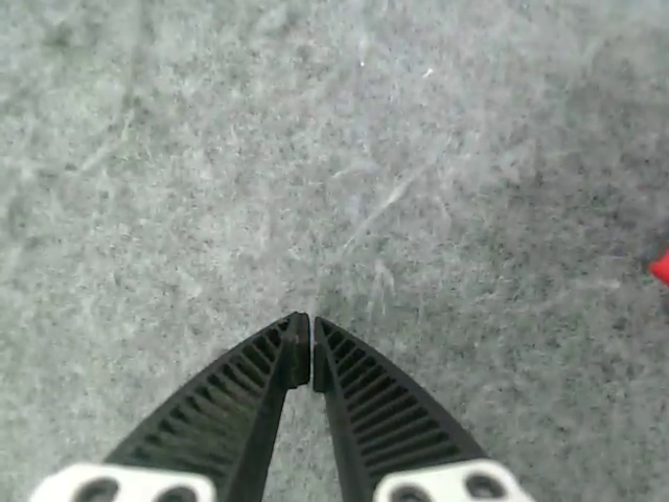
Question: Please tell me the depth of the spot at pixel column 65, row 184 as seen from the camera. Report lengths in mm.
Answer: 140 millimetres from the camera.

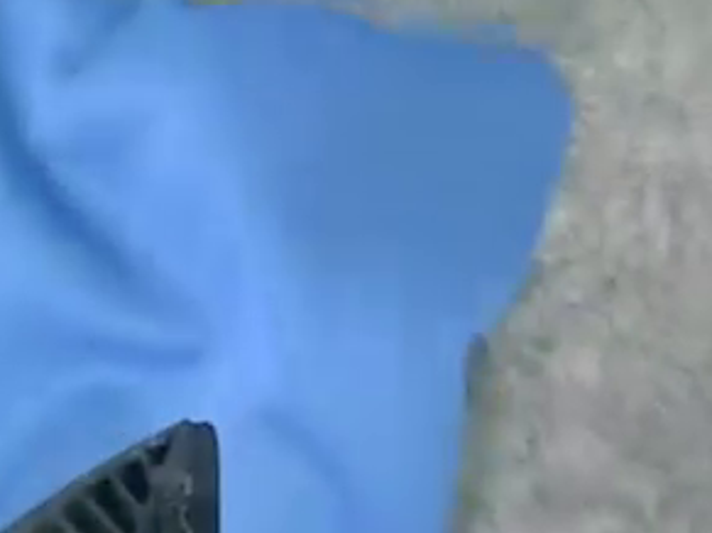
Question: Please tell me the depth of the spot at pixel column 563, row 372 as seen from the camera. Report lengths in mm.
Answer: 206 millimetres from the camera.

